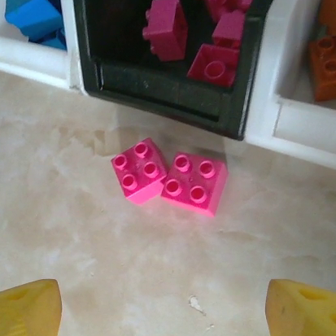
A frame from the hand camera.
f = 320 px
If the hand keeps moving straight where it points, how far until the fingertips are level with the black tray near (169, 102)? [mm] 129 millimetres.
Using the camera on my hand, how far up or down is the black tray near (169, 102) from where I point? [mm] Up 26 millimetres.
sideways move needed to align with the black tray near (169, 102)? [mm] Right 5 millimetres.
